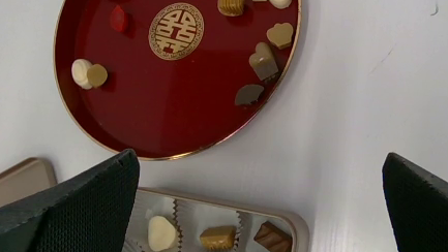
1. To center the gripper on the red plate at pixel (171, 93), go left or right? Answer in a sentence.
For alignment with the red plate at pixel (171, 93), the direction of travel is left.
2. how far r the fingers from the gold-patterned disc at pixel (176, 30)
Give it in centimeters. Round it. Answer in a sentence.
The straight-line distance between the gripper tips and the gold-patterned disc at pixel (176, 30) is 35 centimetres.
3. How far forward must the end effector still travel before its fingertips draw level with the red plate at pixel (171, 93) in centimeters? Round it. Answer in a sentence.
The forward distance from the fingertips along the tool axis to the red plate at pixel (171, 93) is 22 centimetres.
